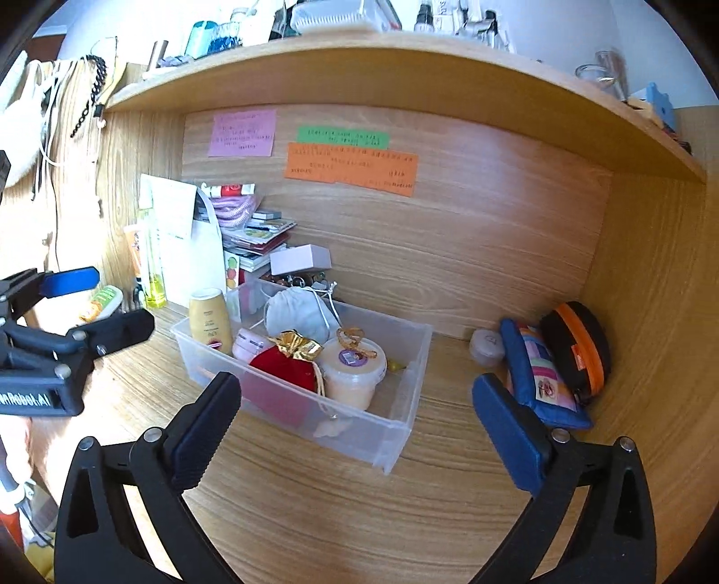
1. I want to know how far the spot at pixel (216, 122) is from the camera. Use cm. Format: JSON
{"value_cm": 38.7}
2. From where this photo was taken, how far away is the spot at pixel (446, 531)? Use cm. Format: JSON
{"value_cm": 16.8}
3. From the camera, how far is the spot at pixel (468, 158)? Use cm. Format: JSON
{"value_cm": 32.4}
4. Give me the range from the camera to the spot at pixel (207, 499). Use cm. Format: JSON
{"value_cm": 16.6}
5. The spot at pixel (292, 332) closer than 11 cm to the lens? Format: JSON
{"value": false}
